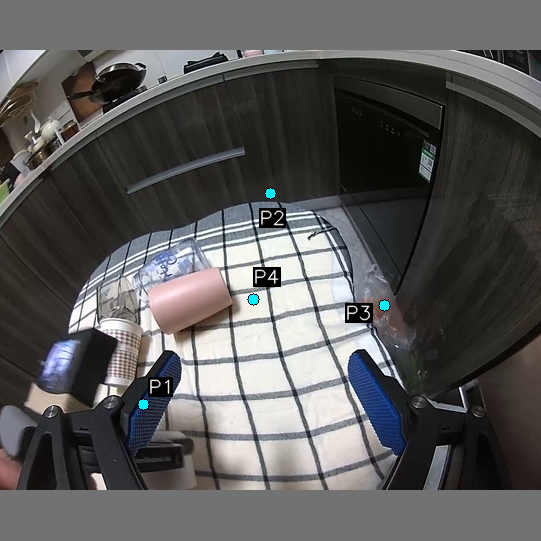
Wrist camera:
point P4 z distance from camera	35.0 cm
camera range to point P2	111.0 cm
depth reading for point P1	6.7 cm
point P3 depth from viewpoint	66.5 cm
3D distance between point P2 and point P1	112.7 cm
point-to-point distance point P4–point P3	49.6 cm
